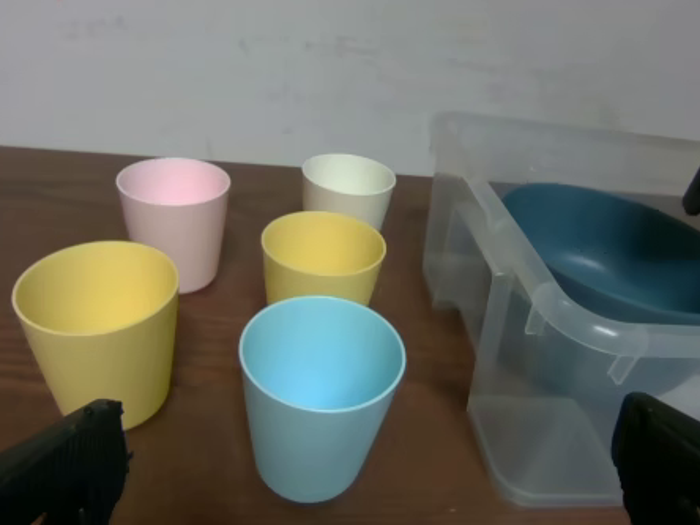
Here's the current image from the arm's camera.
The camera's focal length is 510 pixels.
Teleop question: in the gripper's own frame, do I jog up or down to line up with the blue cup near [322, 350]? To aim directly at the blue cup near [322, 350], the end effector must shift, in its own frame, down.
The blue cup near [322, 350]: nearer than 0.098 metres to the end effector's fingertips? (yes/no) no
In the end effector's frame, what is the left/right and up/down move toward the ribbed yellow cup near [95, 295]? It's 15.1 centimetres to the left and 8.4 centimetres down in the gripper's frame.
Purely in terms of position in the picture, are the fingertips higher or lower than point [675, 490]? The fingertips are higher in the picture.
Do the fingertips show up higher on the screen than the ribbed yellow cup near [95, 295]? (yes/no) No.
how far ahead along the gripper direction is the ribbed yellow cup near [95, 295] 17.8 centimetres along the approach axis.
